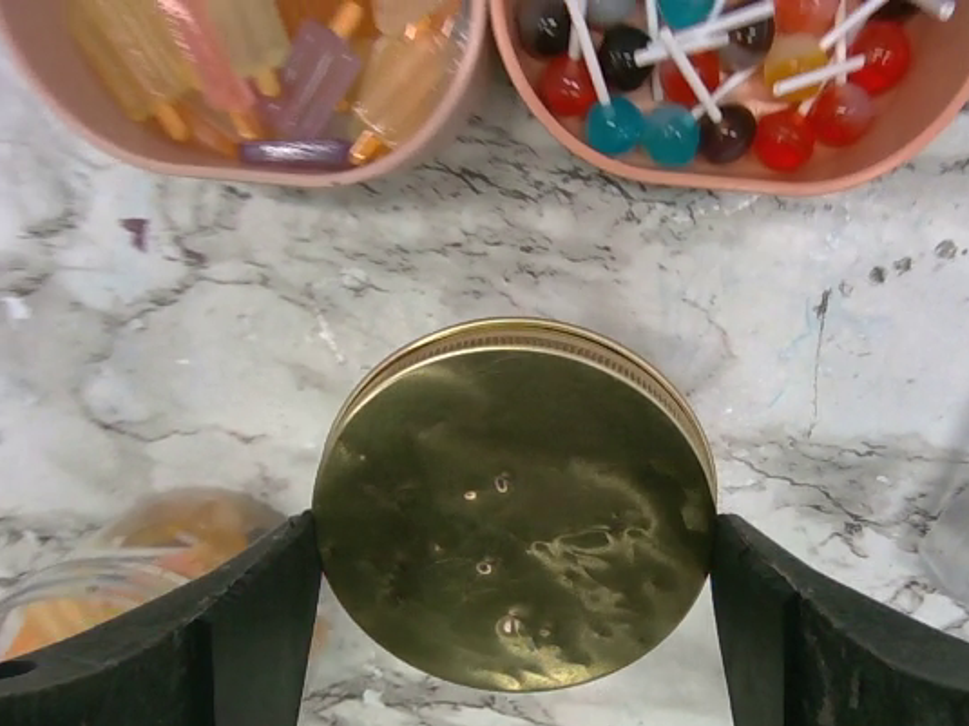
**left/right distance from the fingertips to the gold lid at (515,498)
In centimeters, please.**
0.2 cm to the left

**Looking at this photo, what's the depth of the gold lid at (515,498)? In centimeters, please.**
14.0 cm

